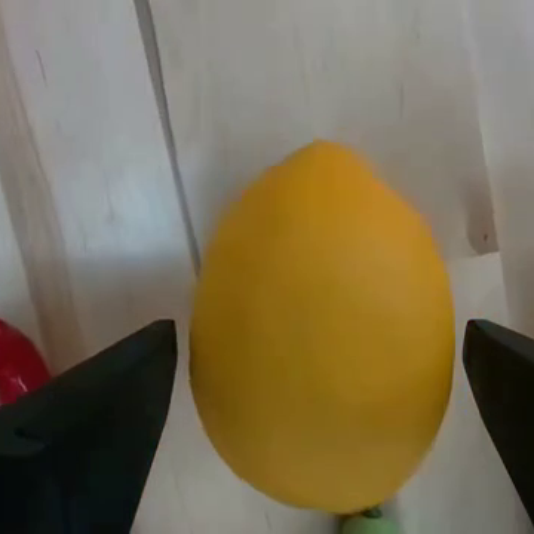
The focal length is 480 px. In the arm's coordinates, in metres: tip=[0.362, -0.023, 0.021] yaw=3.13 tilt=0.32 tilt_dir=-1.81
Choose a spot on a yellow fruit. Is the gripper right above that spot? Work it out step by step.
Yellow fruit: at (324, 324)
Going straight down, the gripper lands at: (332, 344)
Gap right in the image ≈ -0.005 m
Gap up in the image ≈ 0.009 m
Image right, in the arm's axes = (cos(yaw), sin(yaw)) = (cos(3.13), sin(3.13)) = (-1.000, 0.012)
Image up, in the arm's axes = (-sin(yaw), cos(yaw)) = (-0.012, -1.000)
Move = gap right · image right + gap up · image up = -0.005 · (-1.000, 0.012) + 0.009 · (-0.012, -1.000) = (0.005, -0.009) m
Goal = tip + move = (0.362, -0.023) + (0.005, -0.009) = (0.367, -0.032) m
Length of the move = √(0.005² + (-0.009)²) = 0.010 m
Lined up (within 0.02 m)? 0.010 < 0.02, so yes
